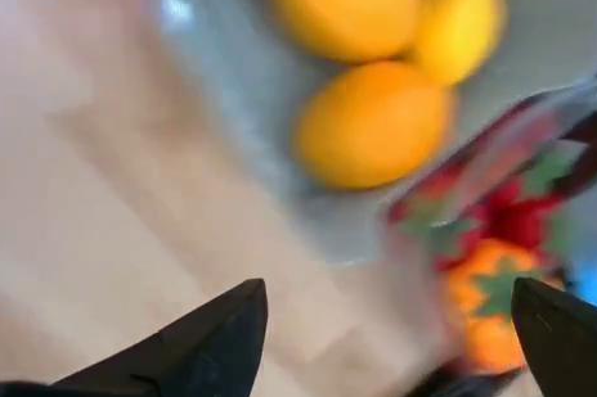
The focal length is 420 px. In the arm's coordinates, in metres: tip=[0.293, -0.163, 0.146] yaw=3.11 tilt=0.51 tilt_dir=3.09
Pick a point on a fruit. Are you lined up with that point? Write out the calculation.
Fruit: at (373, 126)
Where the gripper would land: (238, 174)
Gap right in the image ≈ 0.055 m
Gap up in the image ≈ 0.029 m
Image right, in the arm's axes = (cos(yaw), sin(yaw)) = (cos(3.11), sin(3.11)) = (-1.000, 0.032)
Image up, in the arm's axes = (-sin(yaw), cos(yaw)) = (-0.032, -1.000)
Move = gap right × image right + gap up × image up = 0.055 × (-1.000, 0.032) + 0.029 × (-0.032, -1.000) = (-0.056, -0.027) m
New position = tip + move = (0.293, -0.163) + (-0.056, -0.027) = (0.237, -0.190) m
Length of the move = √((-0.056)² + (-0.027)²) = 0.062 m
Lined up (within 0.02 m)? 0.062 ≥ 0.02, so no
